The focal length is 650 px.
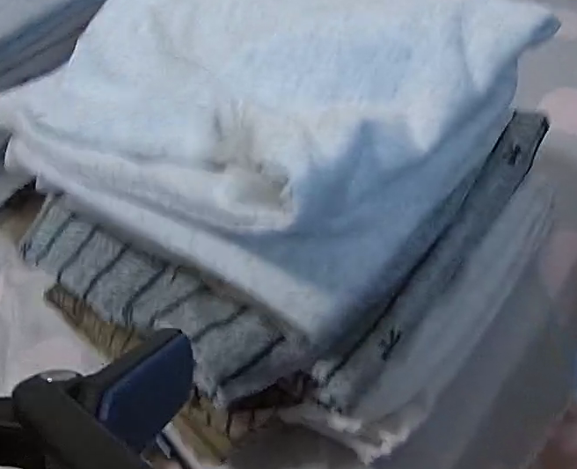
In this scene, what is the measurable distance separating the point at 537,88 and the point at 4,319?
55.5cm

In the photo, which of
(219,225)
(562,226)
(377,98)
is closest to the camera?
(219,225)

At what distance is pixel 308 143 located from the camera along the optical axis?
0.821 feet

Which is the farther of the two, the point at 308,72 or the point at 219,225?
the point at 308,72

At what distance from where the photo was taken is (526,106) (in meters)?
0.597

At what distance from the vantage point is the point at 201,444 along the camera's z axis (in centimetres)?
35.3

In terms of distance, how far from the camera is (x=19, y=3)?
521 mm

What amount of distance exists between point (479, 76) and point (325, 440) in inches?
9.18

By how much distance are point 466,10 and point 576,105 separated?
0.288m

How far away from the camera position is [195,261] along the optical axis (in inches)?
11.49

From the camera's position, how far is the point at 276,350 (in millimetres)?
315

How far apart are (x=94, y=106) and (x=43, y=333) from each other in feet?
0.779

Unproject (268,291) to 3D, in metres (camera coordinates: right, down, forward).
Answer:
(-0.009, 0.024, 0.279)

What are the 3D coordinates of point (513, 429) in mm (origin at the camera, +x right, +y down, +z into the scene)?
(149, 136, 417)

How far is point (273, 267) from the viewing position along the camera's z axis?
0.280 meters

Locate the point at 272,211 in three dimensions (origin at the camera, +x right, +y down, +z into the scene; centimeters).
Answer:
(-0.6, -0.9, 25.5)

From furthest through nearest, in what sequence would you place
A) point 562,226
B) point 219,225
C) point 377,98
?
point 562,226, point 377,98, point 219,225

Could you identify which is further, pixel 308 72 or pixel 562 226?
pixel 562 226

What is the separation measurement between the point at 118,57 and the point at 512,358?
0.319 m

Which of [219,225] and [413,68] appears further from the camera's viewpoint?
[413,68]

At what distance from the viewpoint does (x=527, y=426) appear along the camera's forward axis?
433 mm

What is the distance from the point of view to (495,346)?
0.418 meters

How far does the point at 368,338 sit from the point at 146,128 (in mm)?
156
